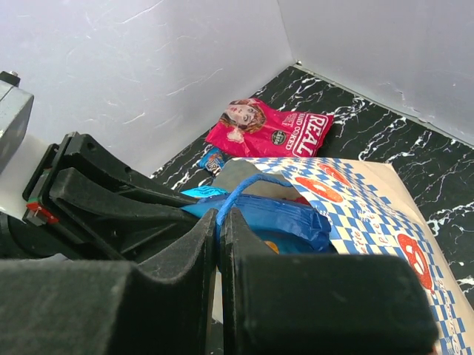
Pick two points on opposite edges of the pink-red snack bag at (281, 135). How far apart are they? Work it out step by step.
Real size ≈ 22.4 cm
Opposite edges: (218, 122), (321, 143)
Size in pixels = √((321 - 218)² + (143 - 122)²) = 105 px
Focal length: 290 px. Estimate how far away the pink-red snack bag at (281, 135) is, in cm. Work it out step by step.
Depth = focal length · real size / size in pixels = 290 · 22.4 / 105 = 61.9 cm
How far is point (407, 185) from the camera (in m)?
0.525
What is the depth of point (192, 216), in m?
0.226
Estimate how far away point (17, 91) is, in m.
0.153
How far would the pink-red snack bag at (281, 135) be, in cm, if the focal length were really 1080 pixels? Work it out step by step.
Depth = focal length · real size / size in pixels = 1080 · 22.4 / 105 = 230.4 cm
